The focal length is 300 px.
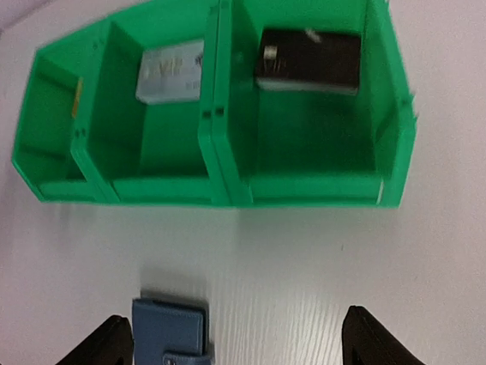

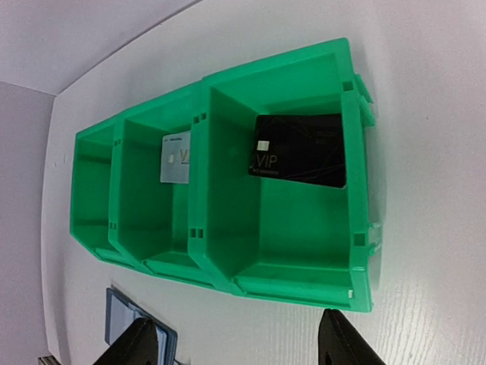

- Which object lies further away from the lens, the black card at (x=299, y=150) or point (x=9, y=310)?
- Point (x=9, y=310)
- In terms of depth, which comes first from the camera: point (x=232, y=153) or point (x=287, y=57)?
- Point (x=287, y=57)
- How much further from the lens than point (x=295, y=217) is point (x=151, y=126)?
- ~0.064 metres
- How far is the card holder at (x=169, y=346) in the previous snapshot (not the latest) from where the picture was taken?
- ~0.226 metres
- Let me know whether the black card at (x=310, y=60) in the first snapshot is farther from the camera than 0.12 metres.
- Yes
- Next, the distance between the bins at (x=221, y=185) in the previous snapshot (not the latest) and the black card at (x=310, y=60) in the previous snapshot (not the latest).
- ~0.121 metres
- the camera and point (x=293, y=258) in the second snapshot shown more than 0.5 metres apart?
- No
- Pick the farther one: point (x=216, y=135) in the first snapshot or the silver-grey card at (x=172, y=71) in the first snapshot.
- The silver-grey card at (x=172, y=71) in the first snapshot
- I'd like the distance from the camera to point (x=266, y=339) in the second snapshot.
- ~0.258 metres
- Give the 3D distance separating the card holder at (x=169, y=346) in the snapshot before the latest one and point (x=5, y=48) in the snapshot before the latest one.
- ~0.627 metres
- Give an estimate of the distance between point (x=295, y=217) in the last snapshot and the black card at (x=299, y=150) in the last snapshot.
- ~0.060 metres
